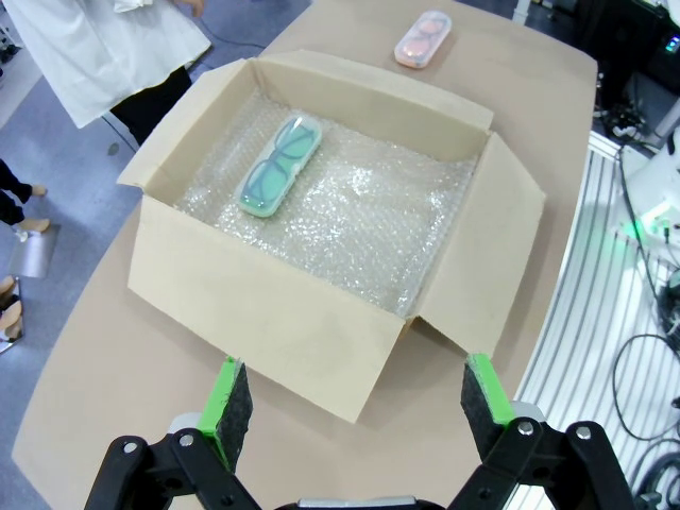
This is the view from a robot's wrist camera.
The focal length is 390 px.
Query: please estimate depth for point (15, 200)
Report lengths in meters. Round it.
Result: 1.64m
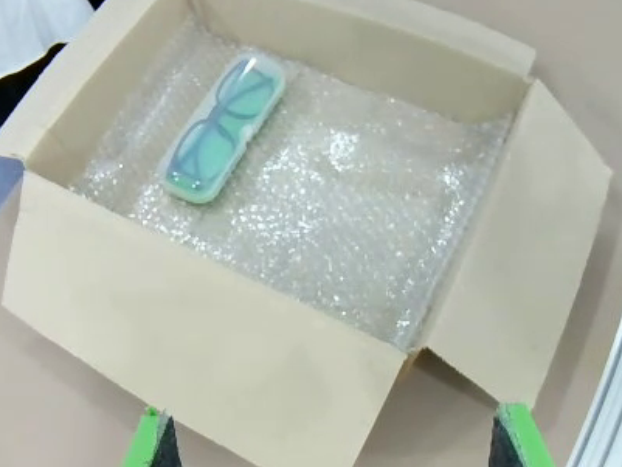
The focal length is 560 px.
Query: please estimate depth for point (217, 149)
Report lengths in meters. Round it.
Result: 0.51m
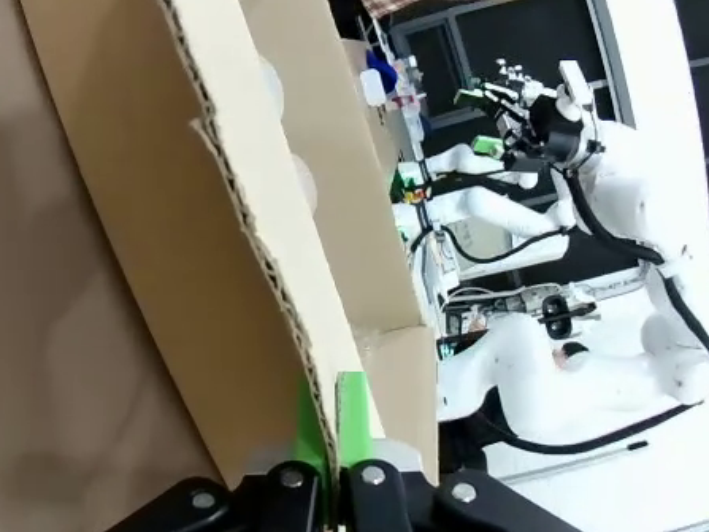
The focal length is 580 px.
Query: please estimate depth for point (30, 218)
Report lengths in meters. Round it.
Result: 0.20m
